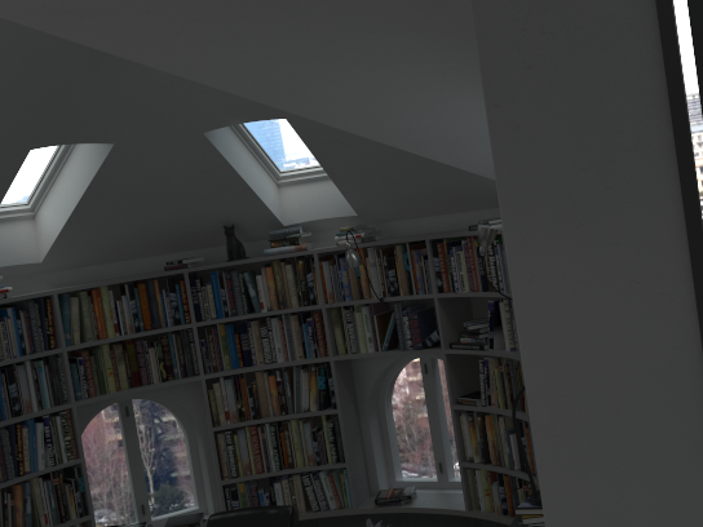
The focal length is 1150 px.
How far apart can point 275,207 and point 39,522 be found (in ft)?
8.71

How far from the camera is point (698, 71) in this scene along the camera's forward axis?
3.12 meters

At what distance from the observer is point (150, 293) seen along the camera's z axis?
8.20 m

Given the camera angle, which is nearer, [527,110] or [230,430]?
[527,110]

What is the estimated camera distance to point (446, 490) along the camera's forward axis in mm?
8325

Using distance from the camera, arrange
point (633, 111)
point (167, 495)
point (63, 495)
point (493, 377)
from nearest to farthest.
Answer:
point (633, 111)
point (493, 377)
point (63, 495)
point (167, 495)

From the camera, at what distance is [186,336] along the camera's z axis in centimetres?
830

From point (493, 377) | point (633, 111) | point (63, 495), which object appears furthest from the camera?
point (63, 495)

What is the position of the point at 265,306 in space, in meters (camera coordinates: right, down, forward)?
(-0.61, 0.31, 8.27)

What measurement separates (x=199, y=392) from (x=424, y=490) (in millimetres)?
1813

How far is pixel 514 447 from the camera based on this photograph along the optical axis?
7.21 m

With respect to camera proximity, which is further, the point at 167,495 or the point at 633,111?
the point at 167,495

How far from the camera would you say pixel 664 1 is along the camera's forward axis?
3.10 meters

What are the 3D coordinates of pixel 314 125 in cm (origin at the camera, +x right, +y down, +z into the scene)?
(-23, -86, 718)

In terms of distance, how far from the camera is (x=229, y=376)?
27.9 feet

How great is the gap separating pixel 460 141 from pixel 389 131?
1.04 ft

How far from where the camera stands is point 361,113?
455cm

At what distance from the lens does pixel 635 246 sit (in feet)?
10.5

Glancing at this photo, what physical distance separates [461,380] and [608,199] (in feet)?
15.1

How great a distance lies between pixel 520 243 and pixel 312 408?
514cm

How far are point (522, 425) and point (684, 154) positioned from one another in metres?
4.16

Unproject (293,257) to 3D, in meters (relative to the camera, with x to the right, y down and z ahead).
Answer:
(-0.41, -0.04, 8.28)

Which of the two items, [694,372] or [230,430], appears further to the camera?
[230,430]
